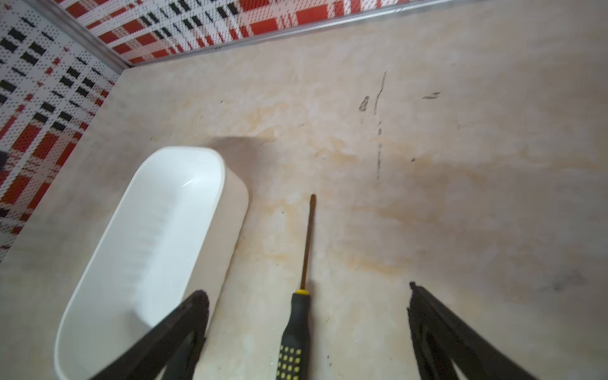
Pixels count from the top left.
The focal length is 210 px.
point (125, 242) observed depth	0.278 m
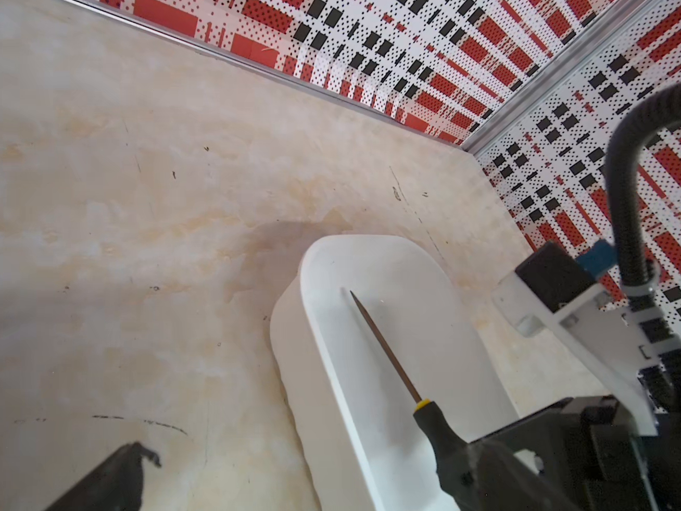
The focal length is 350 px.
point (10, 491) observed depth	0.132 m
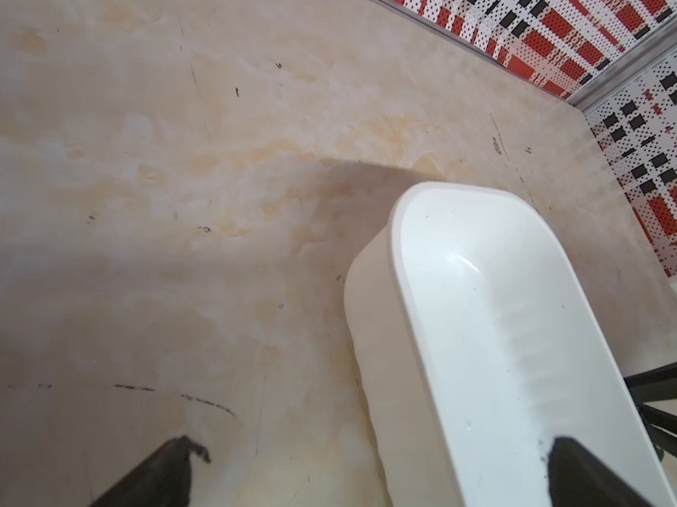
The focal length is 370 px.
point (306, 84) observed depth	0.294 m
